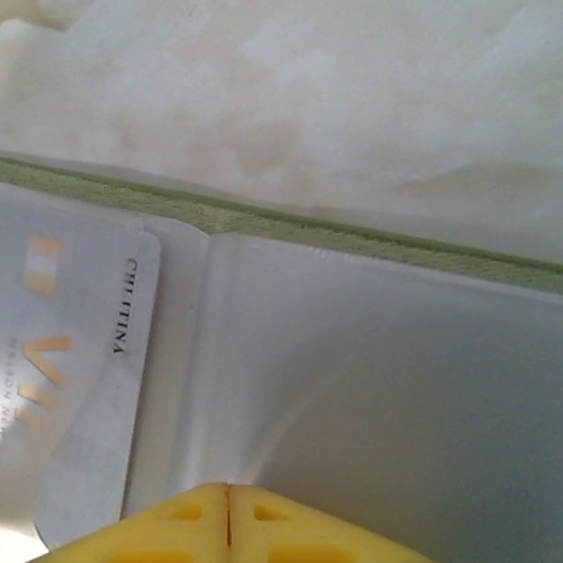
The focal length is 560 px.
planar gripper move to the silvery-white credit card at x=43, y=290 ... Left: 38 millimetres / up: 24 millimetres
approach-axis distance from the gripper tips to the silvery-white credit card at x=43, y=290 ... 37 millimetres
